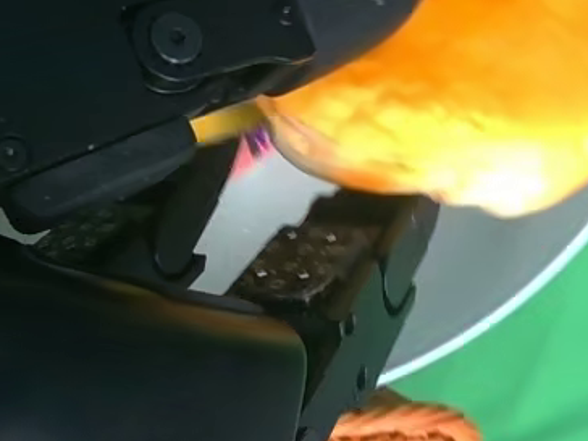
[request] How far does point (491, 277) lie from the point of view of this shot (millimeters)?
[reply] 199 mm.
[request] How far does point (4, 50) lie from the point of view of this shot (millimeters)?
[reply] 70 mm.
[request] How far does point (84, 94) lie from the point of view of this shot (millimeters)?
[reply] 74 mm.
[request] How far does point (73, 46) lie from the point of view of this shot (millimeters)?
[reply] 74 mm.
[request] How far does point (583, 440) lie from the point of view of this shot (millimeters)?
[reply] 394 mm.
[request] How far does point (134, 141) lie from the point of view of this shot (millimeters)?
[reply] 78 mm.
